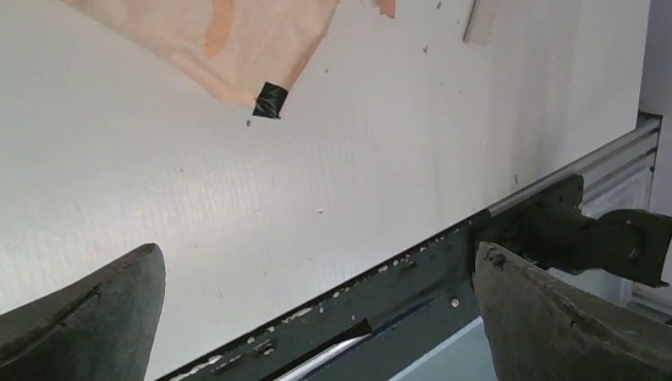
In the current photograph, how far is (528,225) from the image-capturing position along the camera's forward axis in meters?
0.560

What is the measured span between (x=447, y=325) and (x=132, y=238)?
34.2 centimetres

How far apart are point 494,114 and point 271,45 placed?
287mm

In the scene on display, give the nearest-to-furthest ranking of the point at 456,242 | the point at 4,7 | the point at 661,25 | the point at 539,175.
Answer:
1. the point at 4,7
2. the point at 456,242
3. the point at 539,175
4. the point at 661,25

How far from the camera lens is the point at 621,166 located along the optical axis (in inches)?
27.65

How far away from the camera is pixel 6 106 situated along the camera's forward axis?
258mm

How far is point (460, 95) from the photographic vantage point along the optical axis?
0.468m

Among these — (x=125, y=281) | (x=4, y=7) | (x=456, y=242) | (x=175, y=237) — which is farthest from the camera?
(x=456, y=242)

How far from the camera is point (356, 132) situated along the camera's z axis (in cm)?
40.4

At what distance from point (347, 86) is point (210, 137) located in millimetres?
113

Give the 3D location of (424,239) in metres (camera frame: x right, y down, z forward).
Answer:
(0.082, 0.046, 0.489)

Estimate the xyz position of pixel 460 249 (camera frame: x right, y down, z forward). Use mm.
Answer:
(122, 59, 521)

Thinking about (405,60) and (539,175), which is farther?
(539,175)

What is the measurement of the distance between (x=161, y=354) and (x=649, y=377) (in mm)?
330

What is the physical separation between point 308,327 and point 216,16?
258mm

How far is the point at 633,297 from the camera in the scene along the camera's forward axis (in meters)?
0.747

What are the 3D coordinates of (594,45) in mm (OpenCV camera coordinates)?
(287, -161, 587)

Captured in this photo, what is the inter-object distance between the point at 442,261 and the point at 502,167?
116mm

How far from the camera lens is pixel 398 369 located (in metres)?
0.503

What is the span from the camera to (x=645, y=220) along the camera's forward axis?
1.562 feet

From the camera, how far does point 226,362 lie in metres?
0.379

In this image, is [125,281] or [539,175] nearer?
[125,281]

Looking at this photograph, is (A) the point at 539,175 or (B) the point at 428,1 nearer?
(B) the point at 428,1
